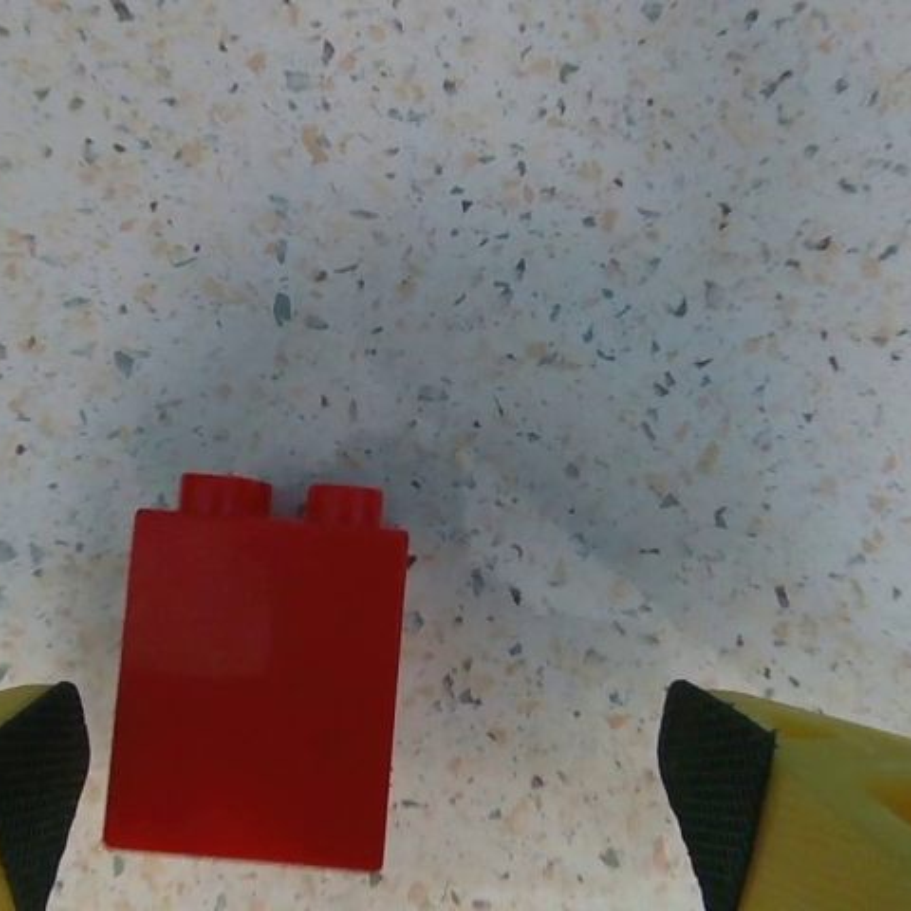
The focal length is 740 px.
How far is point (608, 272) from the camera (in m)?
0.118
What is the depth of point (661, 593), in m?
0.114
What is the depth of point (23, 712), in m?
0.079
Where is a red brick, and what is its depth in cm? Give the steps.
Pixel: (260, 672)
Opposite edges: (242, 859), (273, 515)
Size in the image = √((273 - 242)² + (859 - 515)²) = 345 px
Physical size ≈ 4.2 cm
Depth = focal length · physical size / size in the image = 740 · 4.2 / 345 = 9.0 cm
